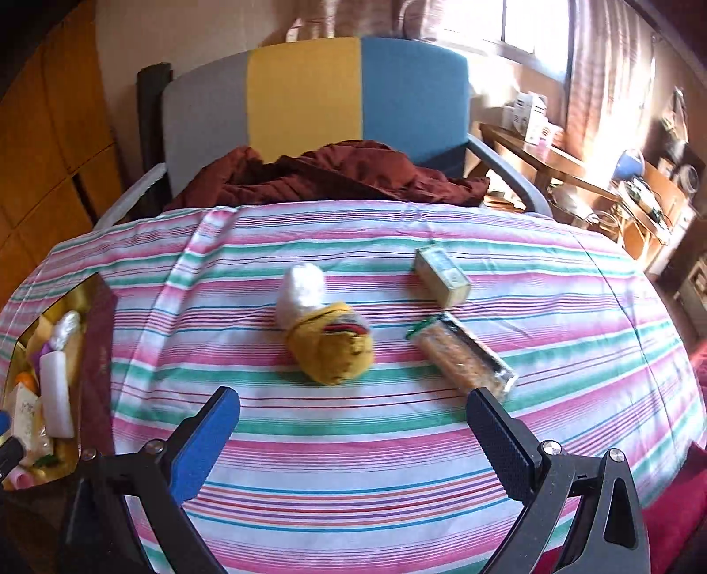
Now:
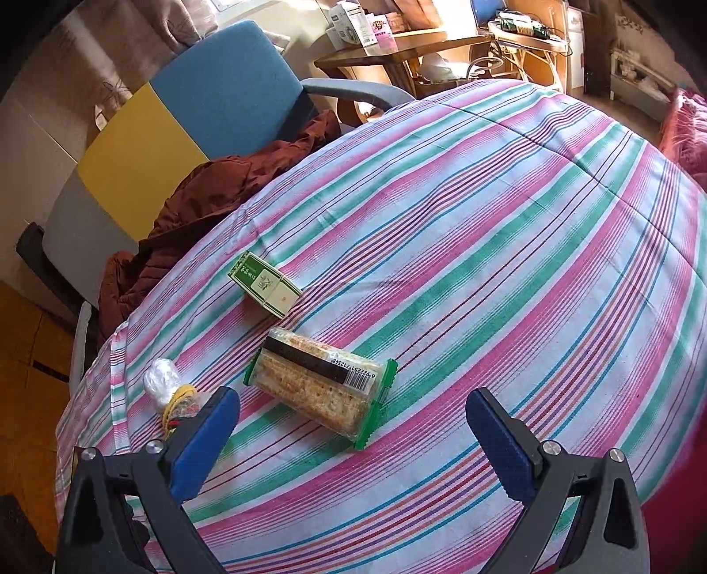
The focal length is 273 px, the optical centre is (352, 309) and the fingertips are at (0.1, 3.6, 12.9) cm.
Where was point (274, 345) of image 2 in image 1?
[448, 323]
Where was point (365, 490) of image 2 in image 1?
[473, 455]
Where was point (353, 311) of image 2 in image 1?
[497, 336]
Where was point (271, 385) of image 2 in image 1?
[434, 349]
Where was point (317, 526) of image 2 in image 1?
[423, 476]
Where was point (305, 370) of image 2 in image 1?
[472, 352]
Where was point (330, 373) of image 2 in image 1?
[489, 363]
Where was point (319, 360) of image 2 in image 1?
[483, 351]
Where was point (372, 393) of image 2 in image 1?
[508, 390]
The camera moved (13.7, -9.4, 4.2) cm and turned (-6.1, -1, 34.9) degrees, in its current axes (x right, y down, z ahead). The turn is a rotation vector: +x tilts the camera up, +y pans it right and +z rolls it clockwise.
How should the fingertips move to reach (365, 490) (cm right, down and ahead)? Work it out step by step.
In image 1: (473, 455)
Lens distortion: too large to triangulate
Depth by eye: about 14.5 cm
Right of the camera: about 0.9 cm
Down from the camera: about 11.5 cm
Offset = (right, down, depth) - fingertips = (0.9, 11.5, 14.5) - (0.1, 3.6, 12.9) = (0.8, 7.9, 1.6) cm
Between the fingers? no
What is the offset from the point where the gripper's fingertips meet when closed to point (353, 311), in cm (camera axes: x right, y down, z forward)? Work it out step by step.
In image 1: (497, 336)
Lens distortion: too large to triangulate
Depth by eye: about 21.0 cm
Right of the camera = (x - centre x) * depth / focal length = (353 - 352) * 21.0 / 273 = 0.1 cm
Down from the camera = (y - centre y) * depth / focal length = (311 - 309) * 21.0 / 273 = 0.2 cm
Offset = (right, down, depth) - fingertips = (0.1, 0.2, 21.0) - (0.1, 3.6, 12.9) = (0.0, -3.4, 8.1) cm
Between the fingers? no
